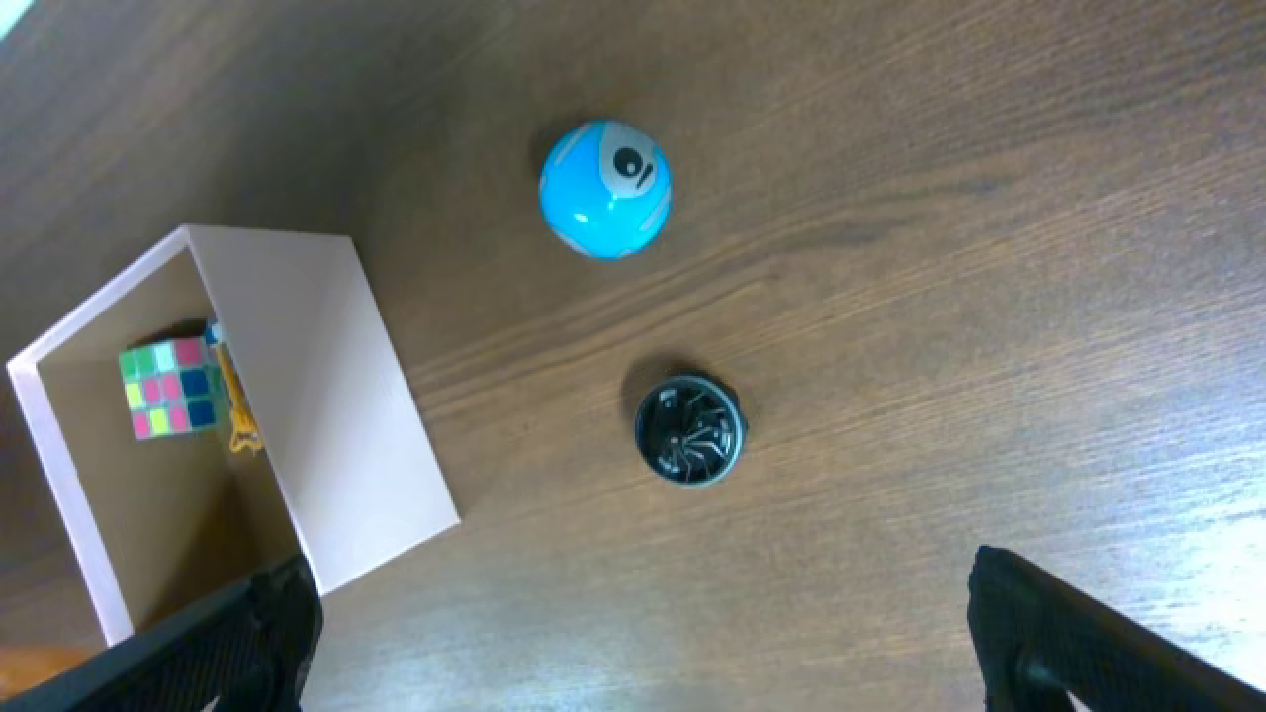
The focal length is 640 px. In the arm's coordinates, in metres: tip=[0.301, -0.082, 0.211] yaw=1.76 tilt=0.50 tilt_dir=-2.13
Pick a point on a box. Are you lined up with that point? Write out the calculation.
Box: at (186, 513)
Going straight down, the gripper lands at: (807, 388)
Gap right in the picture ≈ -0.394 m
Gap up in the picture ≈ -0.105 m
Picture right, in the arm's axes = (cos(yaw), sin(yaw)) = (cos(1.76), sin(1.76)) = (-0.188, 0.982)
Picture up, in the arm's axes = (-sin(yaw), cos(yaw)) = (-0.982, -0.188)
Move = gap right · picture right + gap up · picture up = -0.394 · (-0.188, 0.982) + (-0.105) · (-0.982, -0.188) = (0.177, -0.367) m
Target = tip + move = (0.301, -0.082) + (0.177, -0.367) = (0.478, -0.449) m
Length of the move = √(0.177² + (-0.367)²) = 0.407 m
Lined up (within 0.02 m)? 0.407 ≥ 0.02, so no
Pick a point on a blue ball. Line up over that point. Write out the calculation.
Blue ball: at (604, 190)
Going straight down, the gripper lands at: (807, 388)
Gap right in the picture ≈ -0.079 m
Gap up in the picture ≈ 0.086 m
Picture right, in the arm's axes = (cos(yaw), sin(yaw)) = (cos(1.76), sin(1.76)) = (-0.188, 0.982)
Picture up, in the arm's axes = (-sin(yaw), cos(yaw)) = (-0.982, -0.188)
Move = gap right · picture right + gap up · picture up = -0.079 · (-0.188, 0.982) + 0.086 · (-0.982, -0.188) = (-0.070, -0.094) m
Target = tip + move = (0.301, -0.082) + (-0.070, -0.094) = (0.231, -0.176) m
Length of the move = √((-0.070)² + (-0.094)²) = 0.117 m
Lined up before moving (within 0.02 m)? 0.117 ≥ 0.02, so no
